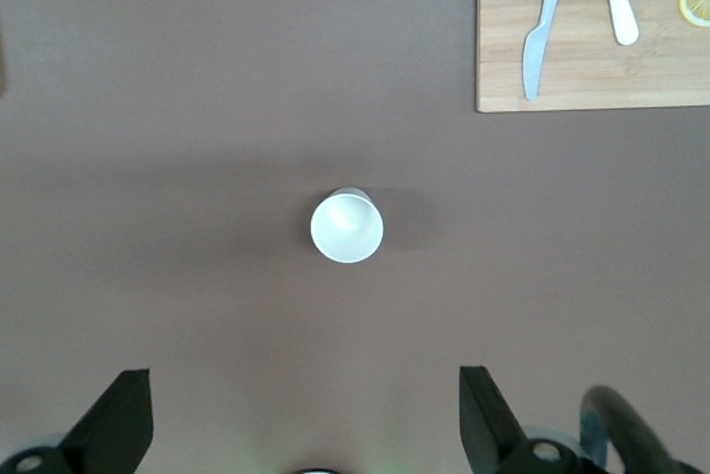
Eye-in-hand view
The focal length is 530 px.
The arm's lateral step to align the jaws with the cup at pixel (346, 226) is two centimetres right.
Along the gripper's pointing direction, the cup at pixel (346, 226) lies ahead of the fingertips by forty centimetres.
